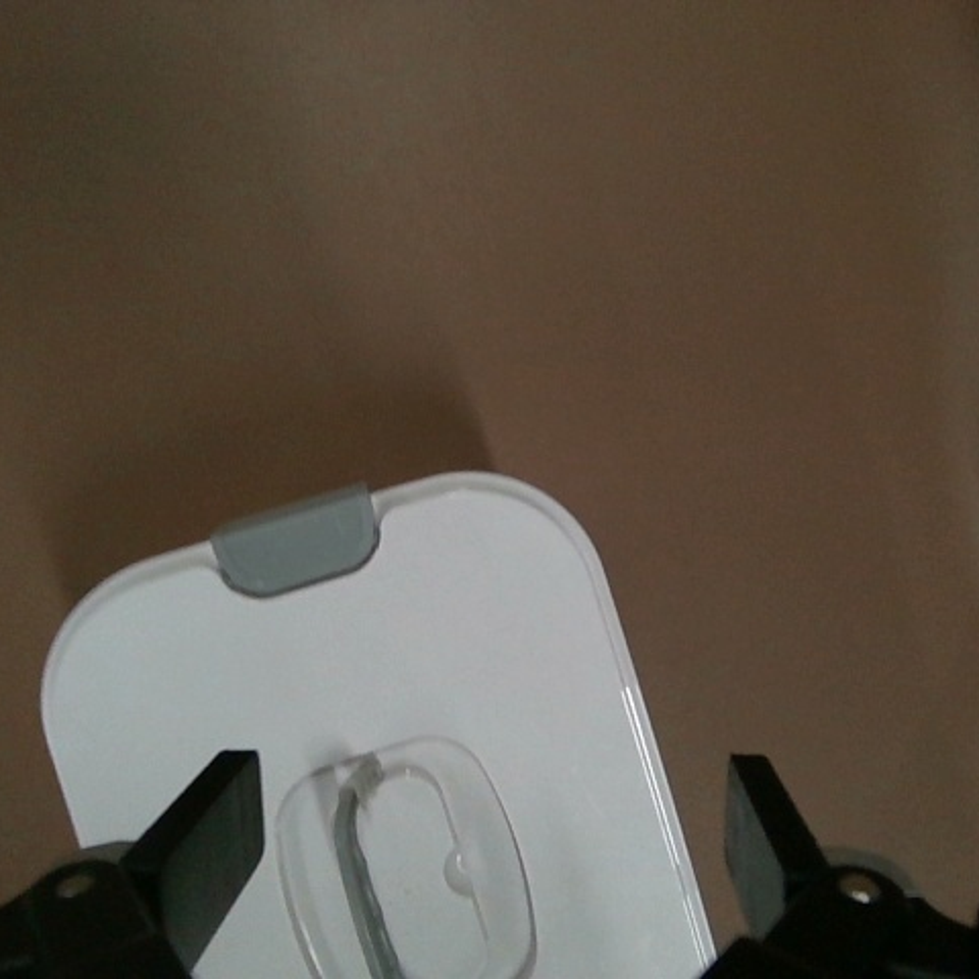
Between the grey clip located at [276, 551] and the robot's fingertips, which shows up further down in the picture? The robot's fingertips are further down in the picture.
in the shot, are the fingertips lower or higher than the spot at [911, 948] The fingertips are higher in the shot.
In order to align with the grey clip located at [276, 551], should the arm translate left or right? Pretty sure it's left.
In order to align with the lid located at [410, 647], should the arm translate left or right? Pretty sure it's left.
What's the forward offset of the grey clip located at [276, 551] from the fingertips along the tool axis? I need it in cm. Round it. Roughly 15 centimetres.
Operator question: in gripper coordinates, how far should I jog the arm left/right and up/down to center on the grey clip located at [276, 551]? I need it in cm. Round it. The gripper should go 10 centimetres left and 3 centimetres up.
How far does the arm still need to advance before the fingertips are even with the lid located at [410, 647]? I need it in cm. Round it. The lid located at [410, 647]: 16 centimetres.
